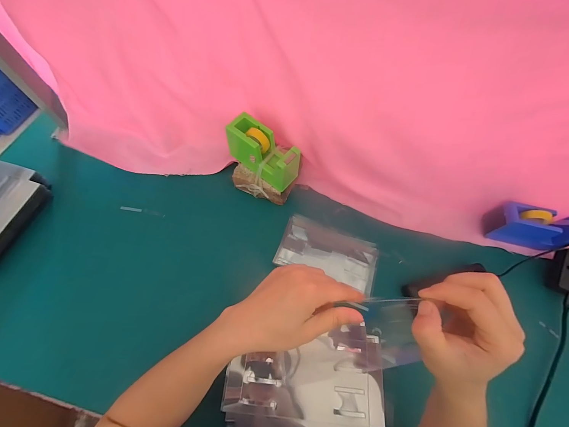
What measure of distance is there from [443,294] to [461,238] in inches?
14.08

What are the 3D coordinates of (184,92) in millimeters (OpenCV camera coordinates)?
(-185, -223, 452)

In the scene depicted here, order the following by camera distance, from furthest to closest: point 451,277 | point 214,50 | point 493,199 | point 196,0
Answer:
point 493,199, point 214,50, point 196,0, point 451,277

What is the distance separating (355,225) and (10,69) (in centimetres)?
68.4

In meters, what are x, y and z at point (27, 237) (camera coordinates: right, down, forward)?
(-0.459, 0.043, 0.438)

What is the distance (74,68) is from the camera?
1.434 feet

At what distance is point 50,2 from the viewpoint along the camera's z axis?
375 millimetres

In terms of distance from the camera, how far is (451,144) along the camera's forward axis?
1.367ft

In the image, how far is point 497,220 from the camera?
1.502 ft

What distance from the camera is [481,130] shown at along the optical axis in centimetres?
40.5

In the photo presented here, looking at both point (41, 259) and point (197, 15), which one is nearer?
point (197, 15)

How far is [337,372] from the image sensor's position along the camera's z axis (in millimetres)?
350

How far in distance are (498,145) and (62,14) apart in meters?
0.741

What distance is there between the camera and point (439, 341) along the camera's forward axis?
0.636 ft

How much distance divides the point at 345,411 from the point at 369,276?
199mm

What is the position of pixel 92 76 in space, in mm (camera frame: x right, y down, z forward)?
(-345, -245, 439)

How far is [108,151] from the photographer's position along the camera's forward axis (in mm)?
496

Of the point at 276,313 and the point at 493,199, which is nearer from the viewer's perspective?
the point at 276,313

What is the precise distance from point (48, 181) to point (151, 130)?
22.1cm

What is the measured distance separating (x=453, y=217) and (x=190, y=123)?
547 mm

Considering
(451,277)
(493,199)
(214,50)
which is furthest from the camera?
(493,199)

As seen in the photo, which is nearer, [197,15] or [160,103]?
[197,15]

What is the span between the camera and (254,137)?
0.408 meters
